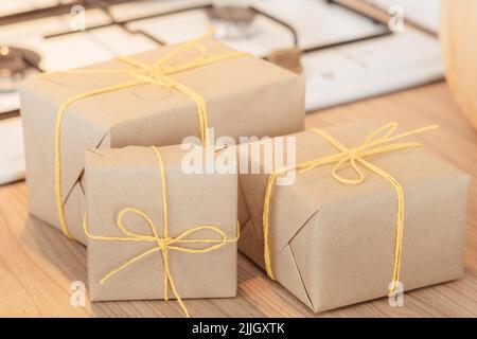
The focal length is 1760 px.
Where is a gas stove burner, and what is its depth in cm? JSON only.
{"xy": [232, 21], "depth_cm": 260.2}
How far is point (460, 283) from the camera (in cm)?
202.8
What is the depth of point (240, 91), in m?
2.109
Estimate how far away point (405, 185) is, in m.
1.951
